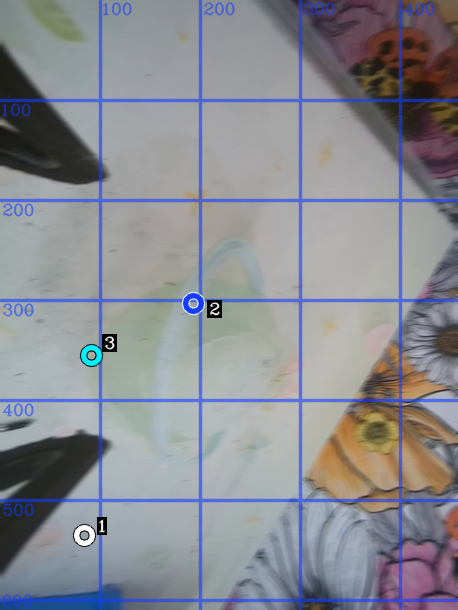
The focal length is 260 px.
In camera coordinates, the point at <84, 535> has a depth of two hundred eighty-eight millimetres.
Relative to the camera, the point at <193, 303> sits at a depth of two hundred fifty-eight millimetres.
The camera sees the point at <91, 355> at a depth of two hundred thirty-eight millimetres.
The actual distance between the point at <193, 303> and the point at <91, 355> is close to one hundred millimetres.
